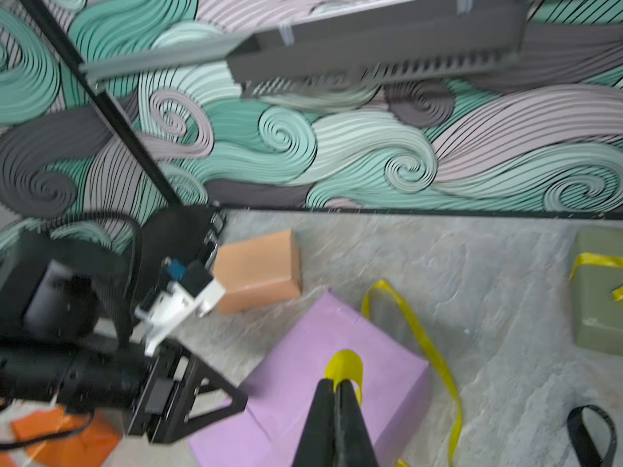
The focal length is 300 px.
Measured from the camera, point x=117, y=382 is 272 mm away.
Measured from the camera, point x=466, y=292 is 534 mm away.
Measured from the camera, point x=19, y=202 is 666 mm away.
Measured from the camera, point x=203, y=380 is 315 mm away.
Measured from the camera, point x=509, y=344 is 460 mm away.
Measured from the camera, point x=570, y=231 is 569 mm away.
